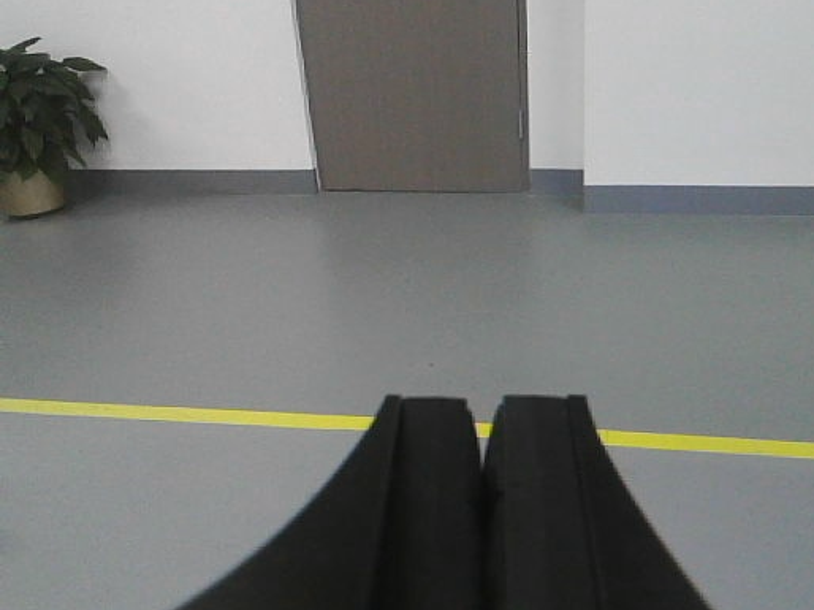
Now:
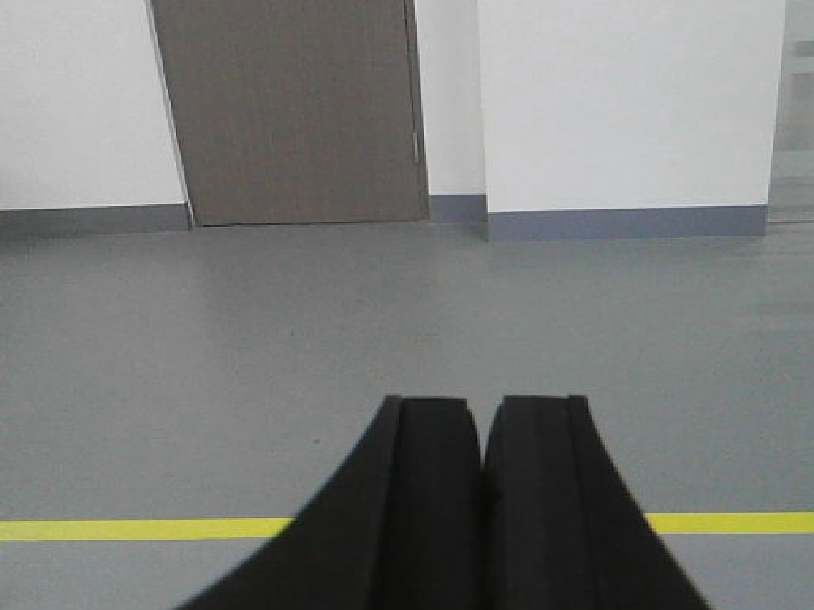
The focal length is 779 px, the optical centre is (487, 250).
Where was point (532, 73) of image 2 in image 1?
[634, 56]
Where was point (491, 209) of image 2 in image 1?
[588, 183]
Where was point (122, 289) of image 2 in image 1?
[262, 240]
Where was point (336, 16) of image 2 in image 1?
[455, 2]
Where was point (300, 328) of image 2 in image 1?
[415, 278]
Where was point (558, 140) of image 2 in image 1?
[655, 119]
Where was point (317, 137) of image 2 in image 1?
[432, 112]
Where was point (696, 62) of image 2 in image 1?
[792, 48]
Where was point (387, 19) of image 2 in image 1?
[500, 5]
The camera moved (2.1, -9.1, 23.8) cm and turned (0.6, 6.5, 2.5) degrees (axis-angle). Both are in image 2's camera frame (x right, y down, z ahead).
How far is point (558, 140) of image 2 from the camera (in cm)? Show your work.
Same point in image 1: (655, 119)
Lens distortion: small
Without the rotation = (655, 119) rotated by (-0.6, -6.5, -2.5) degrees = (559, 124)
Parallax in y = 124 − 140 = -16 px
Pixels from centre = 124 − 250 = -126 px
Depth = (focal length × move down − pixels from centre × move ahead) / parallax = (779 × (-9.1) − (-126) × 23.8) / (-16) = (-7088.9 − (-2998.8)) / (-16) = -4090.1 / (-16) = 255.6 cm
